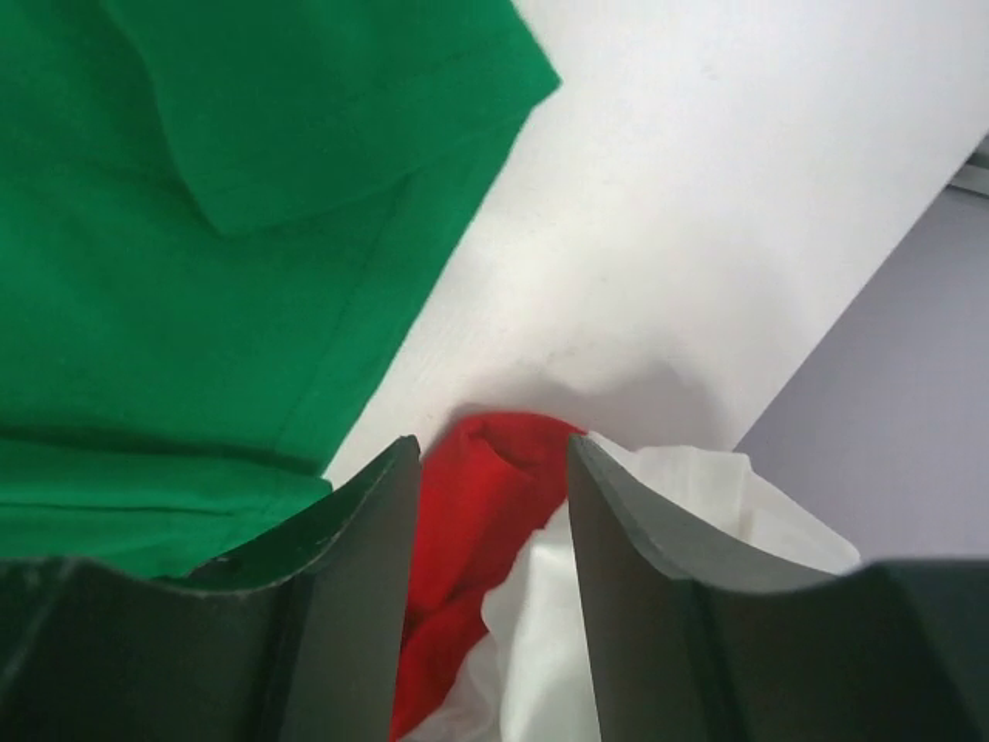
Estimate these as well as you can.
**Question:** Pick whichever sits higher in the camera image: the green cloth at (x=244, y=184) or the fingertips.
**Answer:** the green cloth at (x=244, y=184)

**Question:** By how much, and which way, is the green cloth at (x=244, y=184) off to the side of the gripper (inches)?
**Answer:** 2.2 left

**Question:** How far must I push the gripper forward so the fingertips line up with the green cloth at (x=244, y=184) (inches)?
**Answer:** 1.6

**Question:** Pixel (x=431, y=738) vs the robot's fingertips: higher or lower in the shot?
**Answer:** lower

